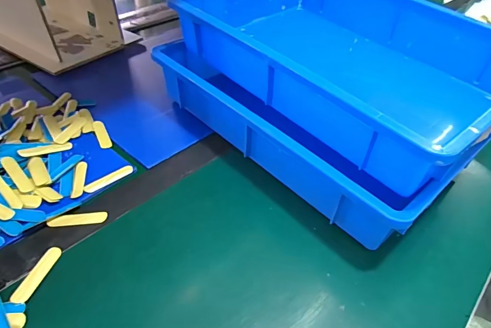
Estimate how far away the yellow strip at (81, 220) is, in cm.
37.9
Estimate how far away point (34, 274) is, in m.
0.33
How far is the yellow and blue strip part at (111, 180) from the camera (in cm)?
42.1
